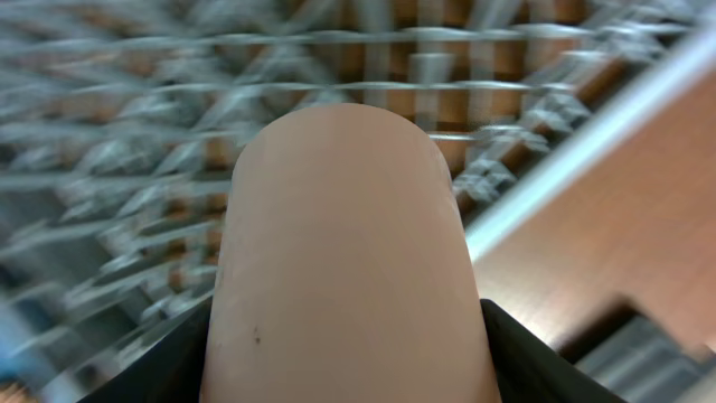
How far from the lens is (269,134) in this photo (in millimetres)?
92

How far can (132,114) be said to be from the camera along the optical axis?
307 mm

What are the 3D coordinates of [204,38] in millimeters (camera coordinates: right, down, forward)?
(-121, -129, 290)

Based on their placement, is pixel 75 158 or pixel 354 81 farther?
pixel 75 158

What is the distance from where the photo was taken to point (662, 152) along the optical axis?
0.860 feet

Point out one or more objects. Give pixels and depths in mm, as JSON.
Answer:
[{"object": "pink cup", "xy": [348, 279], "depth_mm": 68}]

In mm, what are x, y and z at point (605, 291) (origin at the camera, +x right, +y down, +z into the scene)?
(193, 71, 277)

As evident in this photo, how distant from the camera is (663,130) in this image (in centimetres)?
26.1

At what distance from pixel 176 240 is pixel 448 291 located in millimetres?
300

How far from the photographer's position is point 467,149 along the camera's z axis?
268 mm

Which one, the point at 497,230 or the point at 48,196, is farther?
the point at 48,196

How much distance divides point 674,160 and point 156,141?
40.4 cm

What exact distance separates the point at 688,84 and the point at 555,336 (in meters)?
0.207

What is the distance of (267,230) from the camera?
0.076 meters

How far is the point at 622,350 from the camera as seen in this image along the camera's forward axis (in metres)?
0.265

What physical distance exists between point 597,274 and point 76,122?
1.480 feet

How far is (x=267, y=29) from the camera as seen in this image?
280 millimetres

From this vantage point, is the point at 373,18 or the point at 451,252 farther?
the point at 373,18
